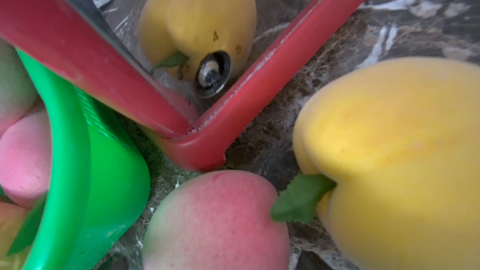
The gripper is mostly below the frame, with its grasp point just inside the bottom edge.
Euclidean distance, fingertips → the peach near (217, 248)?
about 2.0 centimetres

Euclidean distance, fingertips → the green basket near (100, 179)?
about 7.4 centimetres

